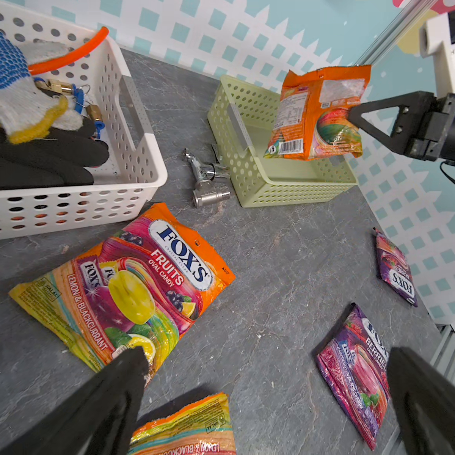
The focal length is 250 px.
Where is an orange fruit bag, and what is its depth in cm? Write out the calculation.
Pixel: (316, 114)
Endpoints: (312, 160), (323, 68)
Apparent span = sqrt((323 - 312)^2 + (160 - 68)^2) = 93 px
True span ≈ 12.5 cm
Distance from the camera = focal length * true span / apparent span = 250 * 12.5 / 93 = 33.6 cm
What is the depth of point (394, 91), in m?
0.75
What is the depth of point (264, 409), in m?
0.30
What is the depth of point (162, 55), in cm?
52.3
